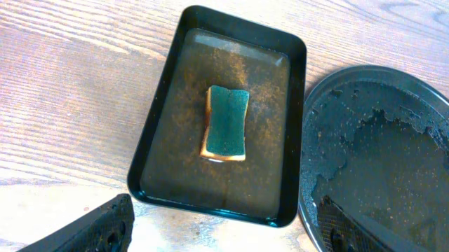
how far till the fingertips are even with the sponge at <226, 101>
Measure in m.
0.201
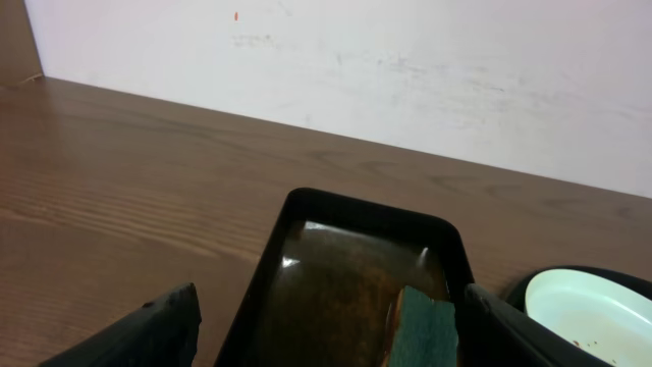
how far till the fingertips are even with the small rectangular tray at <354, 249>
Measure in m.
0.221
